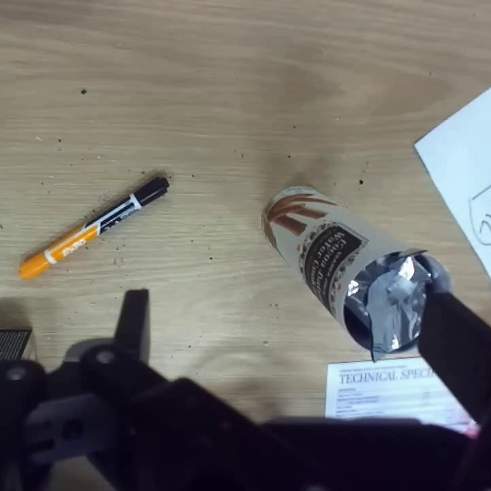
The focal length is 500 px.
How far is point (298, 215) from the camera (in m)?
0.390
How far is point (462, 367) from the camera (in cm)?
13.7
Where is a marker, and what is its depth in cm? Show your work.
Location: (39, 263)
Edge pixels: (20, 276), (167, 180)
Span in pixels = sqrt((167 - 20)**2 + (276 - 180)**2) = 176 px
Physical span ~ 15.8 cm
Depth = focal length * physical span / span in pixels = 500 * 15.8 / 176 = 44.9 cm
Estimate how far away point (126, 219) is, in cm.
45.9
